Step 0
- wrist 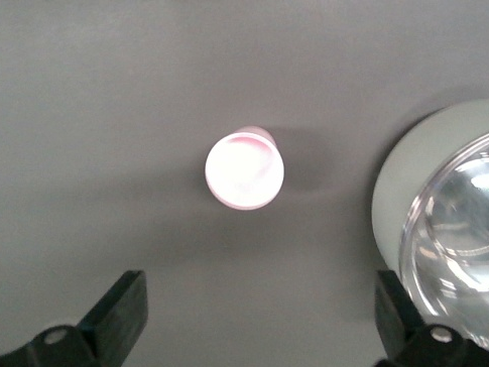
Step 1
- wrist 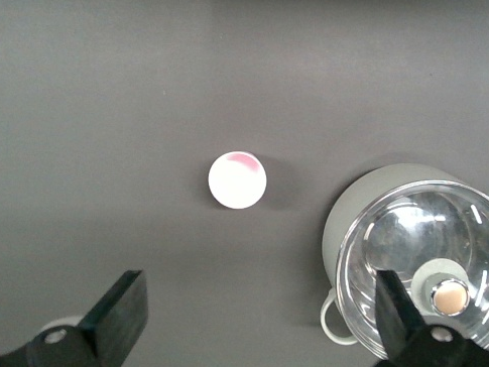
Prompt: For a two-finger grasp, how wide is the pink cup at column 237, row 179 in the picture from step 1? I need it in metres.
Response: That'd be about 0.080 metres.

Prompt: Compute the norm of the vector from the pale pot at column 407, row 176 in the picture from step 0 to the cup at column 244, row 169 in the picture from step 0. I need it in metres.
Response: 0.163 metres or so.

